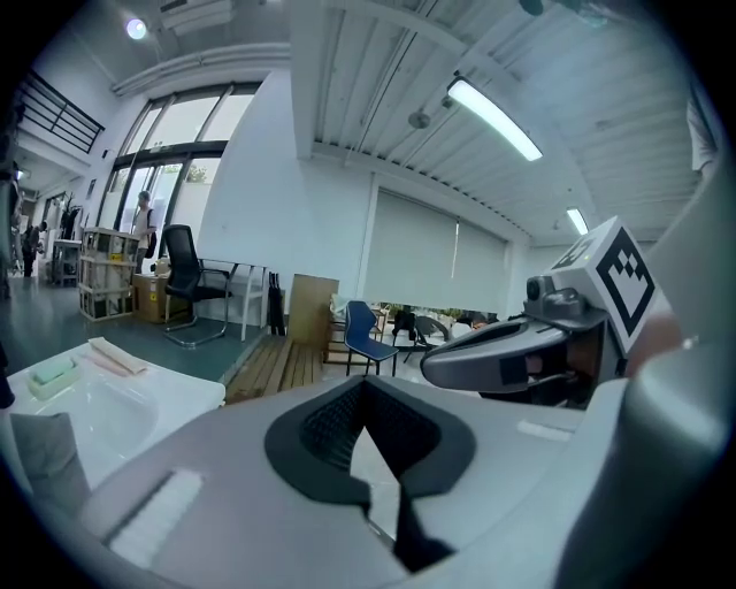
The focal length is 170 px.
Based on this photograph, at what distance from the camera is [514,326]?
0.404ft

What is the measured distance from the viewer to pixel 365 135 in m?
1.775

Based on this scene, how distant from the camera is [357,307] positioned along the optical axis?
1687 mm

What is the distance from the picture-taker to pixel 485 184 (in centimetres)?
219.6

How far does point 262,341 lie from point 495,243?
4763 mm

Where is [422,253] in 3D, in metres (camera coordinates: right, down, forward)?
(1.042, -0.617, 2.812)

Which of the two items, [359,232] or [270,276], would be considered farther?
[359,232]

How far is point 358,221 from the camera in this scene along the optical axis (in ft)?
7.705

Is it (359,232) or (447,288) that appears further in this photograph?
(447,288)

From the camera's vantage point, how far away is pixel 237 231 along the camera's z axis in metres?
1.917

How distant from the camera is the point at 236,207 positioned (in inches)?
73.85

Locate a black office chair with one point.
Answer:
[185,259]

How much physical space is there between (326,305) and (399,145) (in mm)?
2352

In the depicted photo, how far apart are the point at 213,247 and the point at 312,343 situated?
1.841 m

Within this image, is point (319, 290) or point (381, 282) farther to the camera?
point (381, 282)

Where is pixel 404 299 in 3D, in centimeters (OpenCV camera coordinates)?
(70.4, 15.8, 277.7)

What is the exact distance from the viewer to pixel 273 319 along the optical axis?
2.032 metres

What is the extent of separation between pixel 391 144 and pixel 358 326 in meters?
2.345
